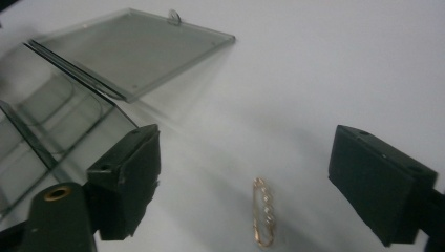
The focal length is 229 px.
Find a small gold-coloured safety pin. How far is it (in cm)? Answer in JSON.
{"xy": [262, 213], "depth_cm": 13.3}
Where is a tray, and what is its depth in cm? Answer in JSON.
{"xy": [47, 137], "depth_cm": 21.4}
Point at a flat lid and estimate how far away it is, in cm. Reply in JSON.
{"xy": [135, 49], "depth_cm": 25.6}
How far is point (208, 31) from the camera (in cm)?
24.0
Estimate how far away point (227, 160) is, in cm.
15.6
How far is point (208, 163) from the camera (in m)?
0.16
